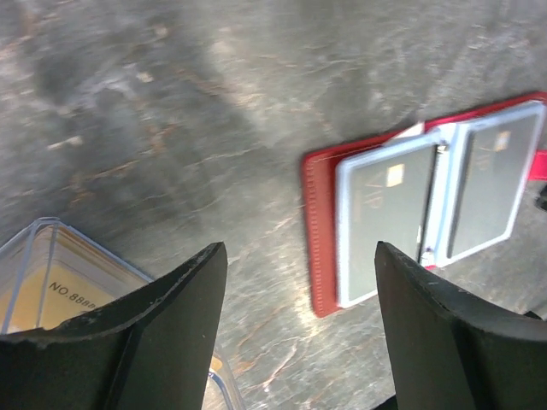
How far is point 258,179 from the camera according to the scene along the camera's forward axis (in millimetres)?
161

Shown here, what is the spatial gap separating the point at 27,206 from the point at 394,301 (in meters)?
0.127

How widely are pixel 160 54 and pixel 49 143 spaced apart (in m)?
0.046

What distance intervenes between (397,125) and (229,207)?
0.089 m

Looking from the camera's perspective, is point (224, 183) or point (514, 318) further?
point (224, 183)

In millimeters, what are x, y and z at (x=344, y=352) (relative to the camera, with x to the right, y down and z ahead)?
(49, 101, 249)

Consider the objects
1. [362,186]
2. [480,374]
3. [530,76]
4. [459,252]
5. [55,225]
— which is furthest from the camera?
[459,252]

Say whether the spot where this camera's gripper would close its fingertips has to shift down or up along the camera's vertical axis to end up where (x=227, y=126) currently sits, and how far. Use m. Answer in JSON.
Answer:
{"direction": "up", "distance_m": 0.049}

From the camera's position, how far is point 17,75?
11.5cm

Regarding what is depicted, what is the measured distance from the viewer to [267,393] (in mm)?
236

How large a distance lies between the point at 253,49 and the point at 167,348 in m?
0.103

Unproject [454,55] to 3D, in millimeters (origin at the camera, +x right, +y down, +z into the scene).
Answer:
(86, -71, 168)

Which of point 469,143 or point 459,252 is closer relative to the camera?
point 469,143

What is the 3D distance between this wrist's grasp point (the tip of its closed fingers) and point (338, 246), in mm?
44

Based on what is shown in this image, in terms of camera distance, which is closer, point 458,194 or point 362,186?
point 362,186

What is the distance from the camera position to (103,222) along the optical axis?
0.476 ft

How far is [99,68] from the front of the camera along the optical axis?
0.121 metres

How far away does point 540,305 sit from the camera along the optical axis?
1.140 ft

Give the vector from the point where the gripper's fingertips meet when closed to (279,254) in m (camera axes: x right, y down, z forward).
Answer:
(-0.007, 0.006, 0.036)

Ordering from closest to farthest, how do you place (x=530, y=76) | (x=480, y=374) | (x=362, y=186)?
(x=480, y=374)
(x=362, y=186)
(x=530, y=76)

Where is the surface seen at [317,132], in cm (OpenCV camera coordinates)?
(2.0, -3.2, 16.1)

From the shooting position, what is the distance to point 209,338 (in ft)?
0.407

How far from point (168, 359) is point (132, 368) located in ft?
0.063

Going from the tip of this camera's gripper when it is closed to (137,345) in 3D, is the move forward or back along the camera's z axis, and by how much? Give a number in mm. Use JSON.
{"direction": "back", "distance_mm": 76}

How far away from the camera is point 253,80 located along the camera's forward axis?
14.0 cm

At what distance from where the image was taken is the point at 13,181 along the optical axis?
128 millimetres

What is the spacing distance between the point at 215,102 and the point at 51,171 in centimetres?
6.0
